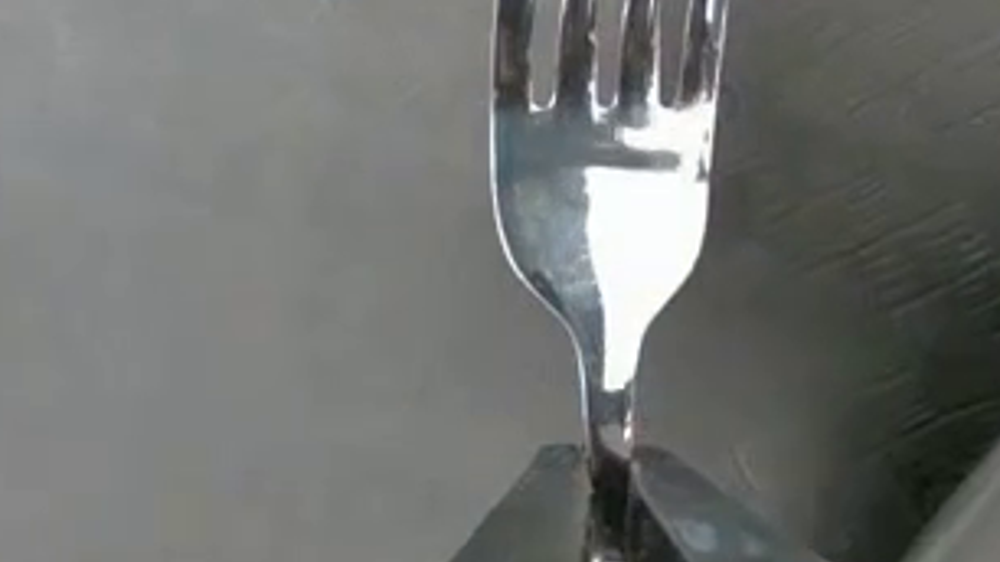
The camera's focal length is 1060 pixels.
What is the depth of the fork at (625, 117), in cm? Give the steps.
Actual size ~ 2.3 cm
Opposite edges: (494, 104), (715, 127)
Size in pixels = sqrt((715 - 494)**2 + (127 - 104)**2) = 222 px
Depth = focal length * actual size / size in pixels = 1060 * 2.3 / 222 = 11.0 cm
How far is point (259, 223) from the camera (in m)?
0.155
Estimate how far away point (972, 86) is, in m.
0.125
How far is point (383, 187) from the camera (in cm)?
14.8
